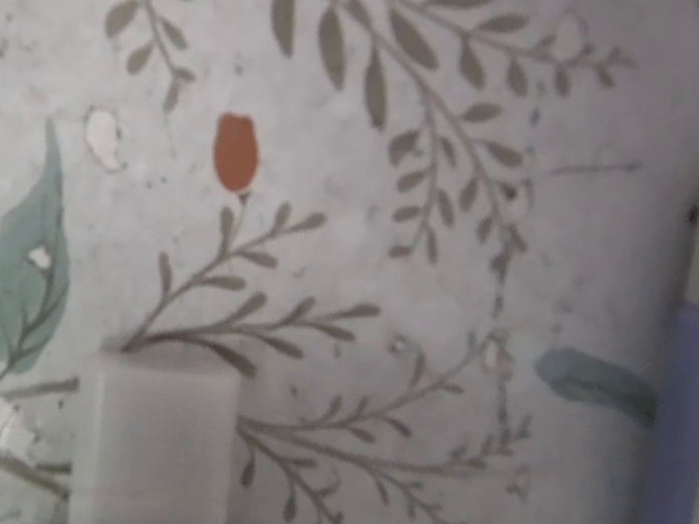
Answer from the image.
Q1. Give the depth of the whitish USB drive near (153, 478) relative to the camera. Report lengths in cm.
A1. About 9 cm from the camera.

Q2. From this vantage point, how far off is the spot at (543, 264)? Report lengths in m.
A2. Estimated at 0.11 m.

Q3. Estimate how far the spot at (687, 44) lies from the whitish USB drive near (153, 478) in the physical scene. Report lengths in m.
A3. Around 0.09 m.

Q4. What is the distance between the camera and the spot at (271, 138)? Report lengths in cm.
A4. Roughly 9 cm from the viewpoint.

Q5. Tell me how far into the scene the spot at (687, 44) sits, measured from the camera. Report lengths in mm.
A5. Its depth is about 109 mm.

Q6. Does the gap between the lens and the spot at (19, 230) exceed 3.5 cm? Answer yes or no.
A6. Yes.

